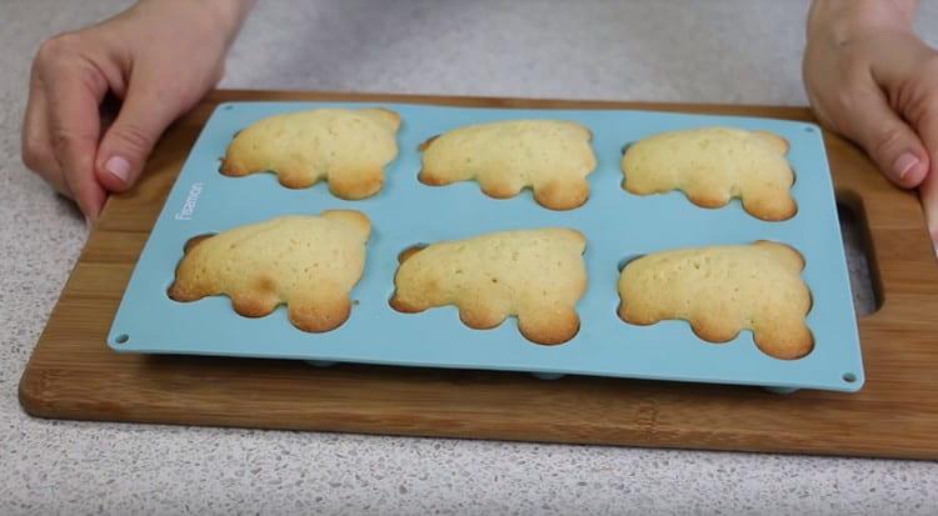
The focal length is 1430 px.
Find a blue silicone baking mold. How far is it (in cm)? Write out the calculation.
Pixel: (477, 215)
Opposite edges: (145, 253), (846, 271)
Span in pixels = √((846 - 145)² + (271 - 253)²) = 701 px
Physical span ≈ 29.0 cm
Distance = focal length × physical span / span in pixels = 1430 × 29.0 / 701 = 59.2 cm
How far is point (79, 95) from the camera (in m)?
0.667
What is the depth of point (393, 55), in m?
0.793
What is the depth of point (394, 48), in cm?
80.0
